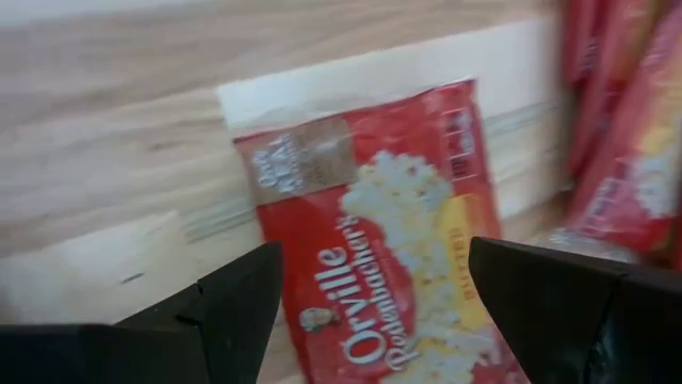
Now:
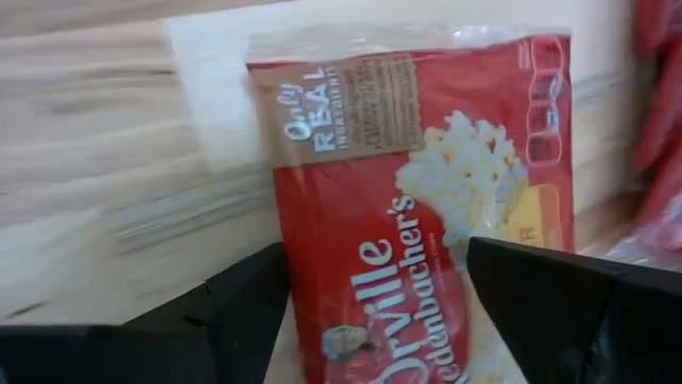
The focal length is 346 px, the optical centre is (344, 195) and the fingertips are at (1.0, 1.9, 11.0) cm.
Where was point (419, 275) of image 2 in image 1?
[370, 271]
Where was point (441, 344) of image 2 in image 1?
[393, 319]
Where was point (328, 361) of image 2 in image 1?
[306, 332]
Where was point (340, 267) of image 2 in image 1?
[306, 268]
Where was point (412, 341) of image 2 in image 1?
[369, 318]
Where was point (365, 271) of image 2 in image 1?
[325, 270]
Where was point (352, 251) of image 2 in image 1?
[313, 257]
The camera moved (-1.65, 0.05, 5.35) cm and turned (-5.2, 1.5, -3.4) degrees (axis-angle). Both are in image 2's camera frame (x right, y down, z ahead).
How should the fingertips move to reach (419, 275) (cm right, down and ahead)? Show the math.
Same point in image 1: (370, 271)
Lens distortion: small
Without the rotation = (370, 271) rotated by (5.2, -1.5, 3.4) degrees = (357, 240)
Shift in x = 357 - 419 = -62 px
Pixels from centre = 357 - 344 = 13 px
Depth = (focal length * move right - pixels from centre * move ahead) / shift = (346 * (-1.65) - 13 * 5.35) / (-62) = (-570.9 - 69.55) / (-62) = -640.45 / (-62) = 10.3 cm
Right of the camera = (x - centre x) * depth / focal length = (419 - 344) * 10.3 / 346 = 2.2 cm
Down from the camera = (y - centre y) * depth / focal length = (275 - 195) * 10.3 / 346 = 2.4 cm
Offset = (right, down, depth) - fingertips = (2.2, 2.4, 10.3) - (1.0, 1.9, 11.0) = (1.2, 0.5, -0.7) cm
Would the fingertips close on that exact spot? yes
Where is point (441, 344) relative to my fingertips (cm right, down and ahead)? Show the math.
Same point in image 1: (393, 319)
Lens distortion: small
Without the rotation = (393, 319) rotated by (5.2, -1.5, 3.4) degrees = (376, 287)
Shift in x = 376 - 441 = -65 px
Pixels from centre = 376 - 344 = 32 px
Depth = (focal length * move right - pixels from centre * move ahead) / shift = (346 * (-1.65) - 32 * 5.35) / (-65) = (-570.9 - 171.2) / (-65) = -742.1 / (-65) = 11.4 cm
Right of the camera = (x - centre x) * depth / focal length = (441 - 344) * 11.4 / 346 = 3.2 cm
Down from the camera = (y - centre y) * depth / focal length = (344 - 195) * 11.4 / 346 = 4.9 cm
Offset = (right, down, depth) - fingertips = (3.2, 4.9, 11.4) - (1.0, 1.9, 11.0) = (2.2, 3.0, 0.4) cm
Would the fingertips close on that exact spot? no
